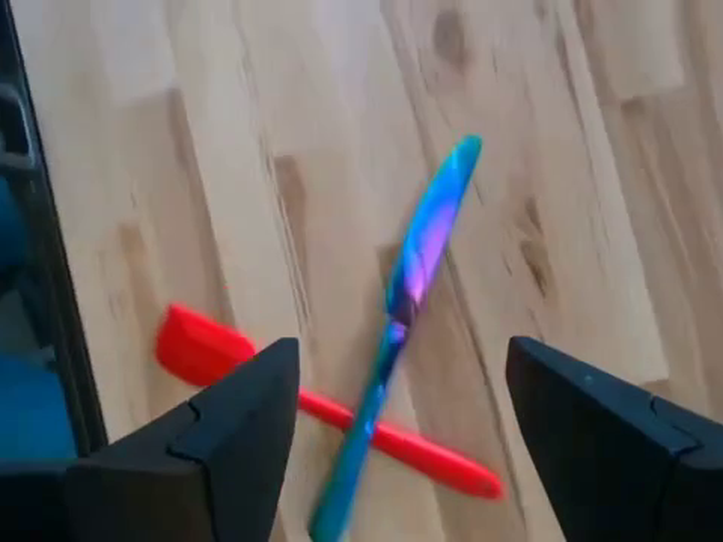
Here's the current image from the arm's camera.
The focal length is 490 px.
Input: How far is the surface at 192,60 from me, looking through this camera (cm)? Number only.
Output: 28.5
Input: Give the depth of the red spatula located at 198,350 relative to the camera. I need it in cm. Number only.
Output: 27.8
Input: Less than 11cm from the camera: is that where the blue-purple knife located at 419,271 is?
Output: no
Input: Work out how far the surface at 106,41 is from the blue-purple knife located at 419,271. I need it in cm. Number only.
Output: 23.4
